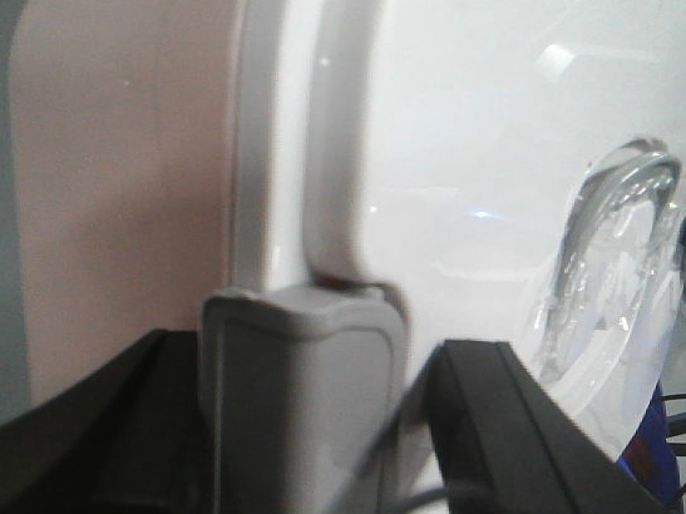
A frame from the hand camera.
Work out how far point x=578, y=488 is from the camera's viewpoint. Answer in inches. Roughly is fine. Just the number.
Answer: 3
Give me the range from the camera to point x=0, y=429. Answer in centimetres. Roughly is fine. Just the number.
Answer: 8
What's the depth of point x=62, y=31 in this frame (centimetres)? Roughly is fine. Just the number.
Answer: 11
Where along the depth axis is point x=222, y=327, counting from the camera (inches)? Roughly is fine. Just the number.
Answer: 3
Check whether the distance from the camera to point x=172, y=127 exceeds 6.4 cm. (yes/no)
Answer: yes
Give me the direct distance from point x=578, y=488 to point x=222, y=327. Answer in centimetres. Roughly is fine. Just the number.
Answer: 5
